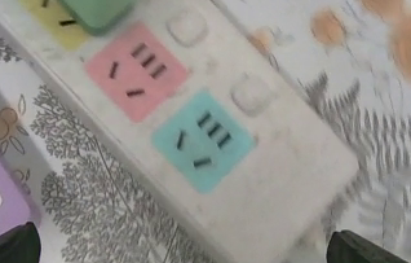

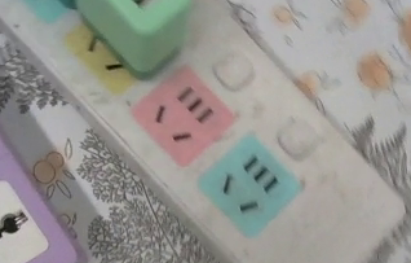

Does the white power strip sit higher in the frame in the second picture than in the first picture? No
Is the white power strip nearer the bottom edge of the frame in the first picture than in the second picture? No
